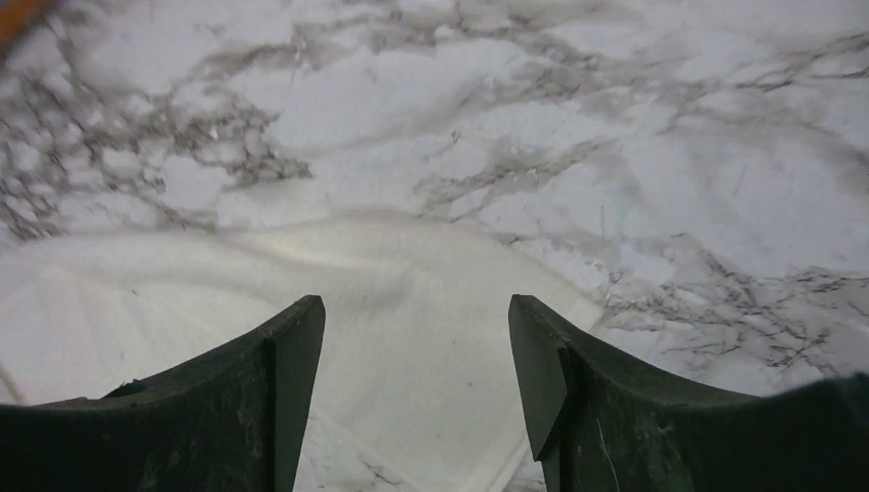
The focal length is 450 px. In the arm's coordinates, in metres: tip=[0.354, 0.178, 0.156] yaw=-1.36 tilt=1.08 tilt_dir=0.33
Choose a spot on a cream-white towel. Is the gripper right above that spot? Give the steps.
Cream-white towel: pixel (122, 301)
Spot straight below the gripper: (469, 318)
Offset right in the picture ≈ -0.261 m
Offset up in the picture ≈ 0.015 m
Picture right, in the arm's axes = (cos(yaw), sin(yaw)) = (cos(-1.36), sin(-1.36)) = (0.209, -0.978)
Picture up, in the arm's axes = (-sin(yaw), cos(yaw)) = (0.978, 0.209)
Move = offset right × picture right + offset up × picture up = -0.261 × (0.209, -0.978) + 0.015 × (0.978, 0.209) = (-0.040, 0.258) m
New position = tip + move = (0.354, 0.178) + (-0.040, 0.258) = (0.314, 0.436) m
Length of the move = √((-0.040)² + 0.258²) = 0.261 m
Lined up (within 0.02 m)? 0.261 ≥ 0.02, so no
